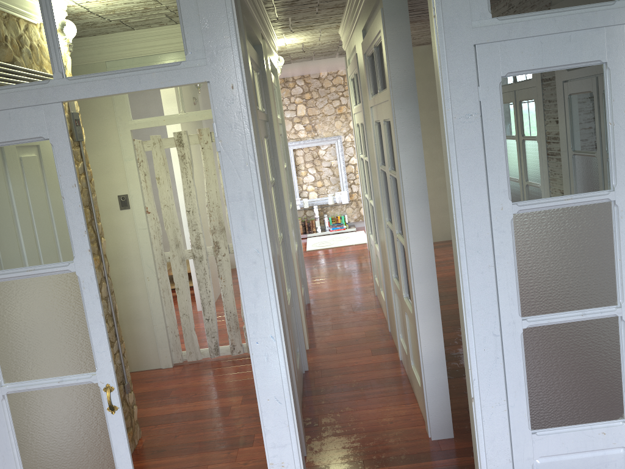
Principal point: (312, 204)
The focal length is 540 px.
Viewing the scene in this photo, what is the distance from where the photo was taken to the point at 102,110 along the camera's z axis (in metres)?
4.67

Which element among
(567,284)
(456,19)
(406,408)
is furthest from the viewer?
(406,408)

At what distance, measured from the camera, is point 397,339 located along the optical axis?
445cm

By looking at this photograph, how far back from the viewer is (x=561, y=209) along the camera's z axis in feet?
6.36

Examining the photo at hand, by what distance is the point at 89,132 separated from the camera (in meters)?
4.70

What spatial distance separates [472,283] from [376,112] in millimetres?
2210

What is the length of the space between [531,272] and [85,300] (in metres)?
1.63

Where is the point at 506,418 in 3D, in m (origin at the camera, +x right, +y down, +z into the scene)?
(0.72, 0.80, 2.02)

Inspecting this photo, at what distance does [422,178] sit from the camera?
3.10 m

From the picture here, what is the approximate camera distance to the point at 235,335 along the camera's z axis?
497 cm

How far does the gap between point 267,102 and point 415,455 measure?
2.68m

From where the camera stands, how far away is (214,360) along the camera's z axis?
4994 mm

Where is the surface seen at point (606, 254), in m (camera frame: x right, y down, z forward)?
(1.07, 0.18, 1.96)

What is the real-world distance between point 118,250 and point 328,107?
241 inches

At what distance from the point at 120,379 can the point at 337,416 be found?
149cm

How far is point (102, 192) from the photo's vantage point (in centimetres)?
477

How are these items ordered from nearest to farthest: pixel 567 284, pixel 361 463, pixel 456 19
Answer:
1. pixel 456 19
2. pixel 567 284
3. pixel 361 463

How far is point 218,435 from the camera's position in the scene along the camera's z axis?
12.2 ft

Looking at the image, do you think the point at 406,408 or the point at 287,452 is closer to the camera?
the point at 287,452

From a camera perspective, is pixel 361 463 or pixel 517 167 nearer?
pixel 517 167

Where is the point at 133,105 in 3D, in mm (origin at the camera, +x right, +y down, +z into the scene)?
(-2700, -1486, 8172)

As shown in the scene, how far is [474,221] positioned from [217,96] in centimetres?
100

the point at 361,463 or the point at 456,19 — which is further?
the point at 361,463
